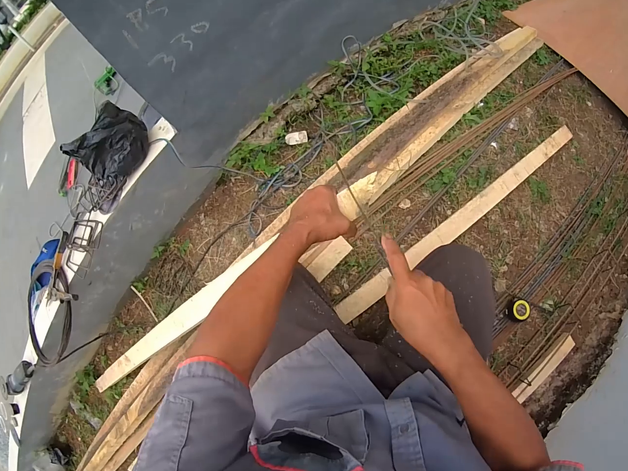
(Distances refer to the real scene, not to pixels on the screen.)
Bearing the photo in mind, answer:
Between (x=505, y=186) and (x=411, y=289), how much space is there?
659mm

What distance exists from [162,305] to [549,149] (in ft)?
4.703

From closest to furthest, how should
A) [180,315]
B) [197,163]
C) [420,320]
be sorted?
1. [420,320]
2. [180,315]
3. [197,163]

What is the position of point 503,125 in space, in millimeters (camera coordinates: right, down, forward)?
(640, -403, 845)

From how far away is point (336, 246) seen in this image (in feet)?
2.584

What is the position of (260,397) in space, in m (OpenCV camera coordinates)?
(-0.101, 0.279, 0.468)

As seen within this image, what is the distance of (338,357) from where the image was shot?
48.1cm

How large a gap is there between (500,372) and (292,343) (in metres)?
0.634

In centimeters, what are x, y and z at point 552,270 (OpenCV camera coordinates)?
(76.1, 9.5, 74.2)

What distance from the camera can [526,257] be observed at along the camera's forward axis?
771 millimetres

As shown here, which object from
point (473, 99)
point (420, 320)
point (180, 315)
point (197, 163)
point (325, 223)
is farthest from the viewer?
point (473, 99)

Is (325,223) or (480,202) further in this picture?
(480,202)

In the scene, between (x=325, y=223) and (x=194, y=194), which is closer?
(x=325, y=223)

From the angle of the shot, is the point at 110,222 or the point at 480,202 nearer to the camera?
the point at 110,222

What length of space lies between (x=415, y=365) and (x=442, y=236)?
422mm

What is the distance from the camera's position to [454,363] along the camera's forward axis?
30.3 centimetres

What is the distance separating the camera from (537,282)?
73.9 cm

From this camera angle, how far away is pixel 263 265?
0.385 meters

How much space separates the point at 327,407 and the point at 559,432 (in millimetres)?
601

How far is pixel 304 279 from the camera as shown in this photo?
0.659 m

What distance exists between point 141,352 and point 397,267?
0.760m

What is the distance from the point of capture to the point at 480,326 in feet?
1.583

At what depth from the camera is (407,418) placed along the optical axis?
28.6 centimetres
